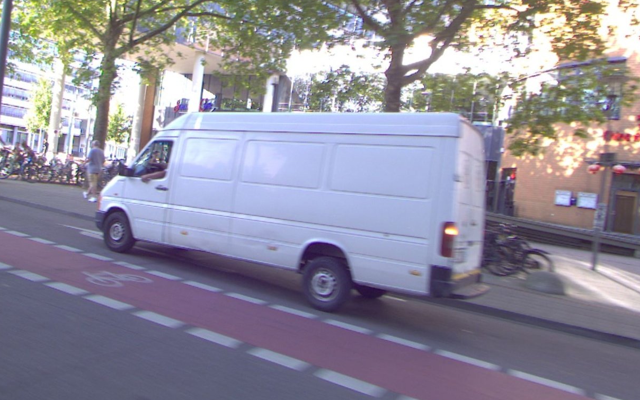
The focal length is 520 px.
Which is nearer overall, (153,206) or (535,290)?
(153,206)

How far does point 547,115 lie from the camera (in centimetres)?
1768

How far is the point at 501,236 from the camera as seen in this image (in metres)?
13.2

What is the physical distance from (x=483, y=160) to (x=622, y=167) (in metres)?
25.8

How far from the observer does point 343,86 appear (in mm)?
19048

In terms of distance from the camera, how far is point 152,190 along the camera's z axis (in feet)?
27.5

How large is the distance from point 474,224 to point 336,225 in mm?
1661

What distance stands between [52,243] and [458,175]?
6.67 metres

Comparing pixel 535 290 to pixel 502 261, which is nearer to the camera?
pixel 535 290

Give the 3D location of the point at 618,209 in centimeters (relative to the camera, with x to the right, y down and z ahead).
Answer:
(1835, 47, 3520)

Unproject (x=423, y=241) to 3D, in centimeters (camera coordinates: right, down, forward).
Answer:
(119, 46, 637)

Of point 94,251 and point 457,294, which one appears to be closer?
point 457,294

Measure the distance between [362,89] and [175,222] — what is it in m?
12.5

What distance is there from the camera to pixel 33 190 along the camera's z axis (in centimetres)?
1566

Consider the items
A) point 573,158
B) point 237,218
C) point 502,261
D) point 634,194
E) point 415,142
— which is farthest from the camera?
point 634,194

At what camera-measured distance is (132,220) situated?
860 centimetres

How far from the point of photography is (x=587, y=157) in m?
31.5

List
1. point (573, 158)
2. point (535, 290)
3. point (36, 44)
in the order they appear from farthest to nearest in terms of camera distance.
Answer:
point (573, 158) → point (36, 44) → point (535, 290)

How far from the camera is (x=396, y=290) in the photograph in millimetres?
6510

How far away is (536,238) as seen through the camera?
22.6 metres

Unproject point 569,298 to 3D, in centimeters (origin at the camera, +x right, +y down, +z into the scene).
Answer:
(466, 178, 1065)

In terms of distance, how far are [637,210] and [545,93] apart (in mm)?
15398

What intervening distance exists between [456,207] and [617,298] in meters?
7.31
